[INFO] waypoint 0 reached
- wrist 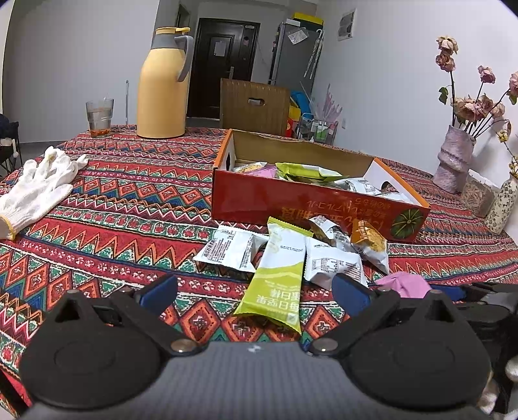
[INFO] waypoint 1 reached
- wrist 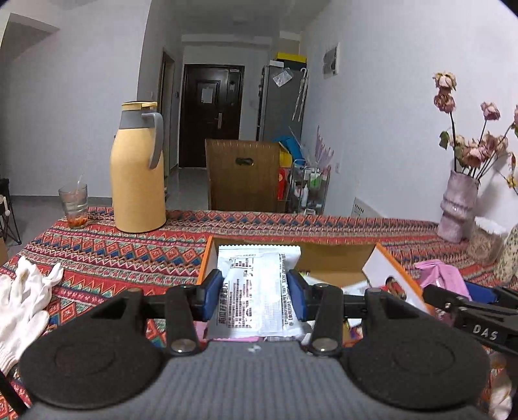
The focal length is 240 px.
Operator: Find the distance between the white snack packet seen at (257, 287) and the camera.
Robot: approx. 13.7 centimeters
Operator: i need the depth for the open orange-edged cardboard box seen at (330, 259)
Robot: approx. 44.1 centimeters
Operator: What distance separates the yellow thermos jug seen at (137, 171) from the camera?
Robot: approx. 48.6 centimeters
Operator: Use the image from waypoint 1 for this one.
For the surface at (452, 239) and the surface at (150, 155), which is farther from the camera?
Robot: the surface at (452, 239)
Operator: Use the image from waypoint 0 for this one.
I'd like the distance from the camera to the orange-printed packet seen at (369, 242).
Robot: approx. 25.7 centimeters
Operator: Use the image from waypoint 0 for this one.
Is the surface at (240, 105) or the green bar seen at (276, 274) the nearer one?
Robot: the green bar seen at (276, 274)
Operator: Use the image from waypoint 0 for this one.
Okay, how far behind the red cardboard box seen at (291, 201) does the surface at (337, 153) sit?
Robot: approx. 19.1 centimeters
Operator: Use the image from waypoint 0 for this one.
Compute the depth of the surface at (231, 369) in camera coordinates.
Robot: approx. 5.0 centimeters
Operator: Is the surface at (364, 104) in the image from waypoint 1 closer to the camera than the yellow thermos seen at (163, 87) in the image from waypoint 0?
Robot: no
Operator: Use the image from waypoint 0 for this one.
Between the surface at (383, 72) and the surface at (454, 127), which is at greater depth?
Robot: the surface at (383, 72)
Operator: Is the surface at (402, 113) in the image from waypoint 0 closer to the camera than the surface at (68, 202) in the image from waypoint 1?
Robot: no
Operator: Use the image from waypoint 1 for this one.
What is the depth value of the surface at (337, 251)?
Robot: approx. 43.6 centimeters
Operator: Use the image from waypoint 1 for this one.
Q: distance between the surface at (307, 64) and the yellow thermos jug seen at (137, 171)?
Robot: approx. 298.6 centimeters
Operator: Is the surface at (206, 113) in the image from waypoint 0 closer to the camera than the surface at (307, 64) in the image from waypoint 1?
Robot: no
